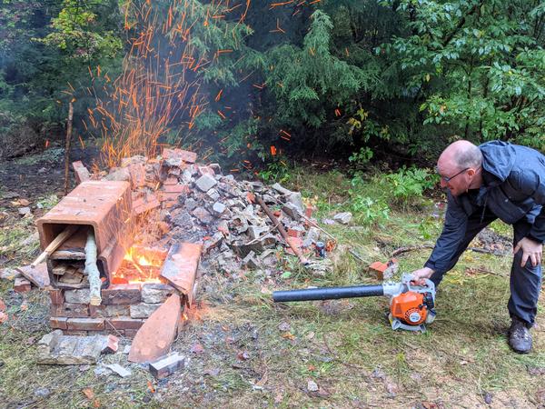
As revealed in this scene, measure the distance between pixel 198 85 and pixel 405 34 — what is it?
3.58 m

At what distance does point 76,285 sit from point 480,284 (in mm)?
3727

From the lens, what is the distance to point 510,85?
211 inches

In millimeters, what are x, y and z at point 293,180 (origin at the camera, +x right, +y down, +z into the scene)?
(367, -413, 7137)

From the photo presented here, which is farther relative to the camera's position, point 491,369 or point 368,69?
point 368,69

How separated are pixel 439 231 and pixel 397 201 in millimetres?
1137

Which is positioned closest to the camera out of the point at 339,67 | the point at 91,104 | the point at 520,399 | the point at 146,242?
the point at 520,399

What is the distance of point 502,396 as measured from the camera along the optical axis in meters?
2.86

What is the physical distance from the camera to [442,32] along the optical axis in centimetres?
634

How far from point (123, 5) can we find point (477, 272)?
6096mm

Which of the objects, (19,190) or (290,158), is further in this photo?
(290,158)

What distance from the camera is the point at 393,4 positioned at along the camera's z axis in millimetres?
6734

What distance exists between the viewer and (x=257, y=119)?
7.00m

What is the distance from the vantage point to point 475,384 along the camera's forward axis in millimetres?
2945

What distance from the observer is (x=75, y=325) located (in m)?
3.27

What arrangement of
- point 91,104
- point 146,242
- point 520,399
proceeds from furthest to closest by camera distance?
1. point 91,104
2. point 146,242
3. point 520,399

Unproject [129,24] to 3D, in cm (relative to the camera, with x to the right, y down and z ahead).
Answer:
(-221, -277, 641)

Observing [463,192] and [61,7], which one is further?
[61,7]

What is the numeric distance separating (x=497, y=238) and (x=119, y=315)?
183 inches

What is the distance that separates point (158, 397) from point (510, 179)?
9.28ft

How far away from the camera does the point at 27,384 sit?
2.82 m

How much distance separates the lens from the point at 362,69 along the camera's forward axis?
269 inches

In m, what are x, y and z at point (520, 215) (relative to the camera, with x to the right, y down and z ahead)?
(1.80, 0.08, 3.02)
